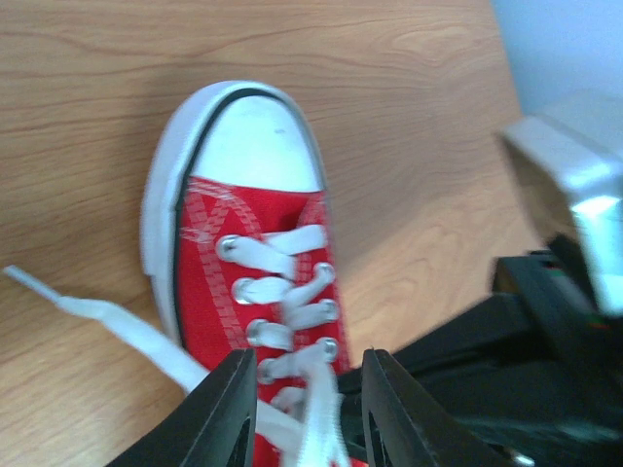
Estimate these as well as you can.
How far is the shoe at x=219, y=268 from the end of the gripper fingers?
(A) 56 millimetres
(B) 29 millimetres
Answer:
(A)
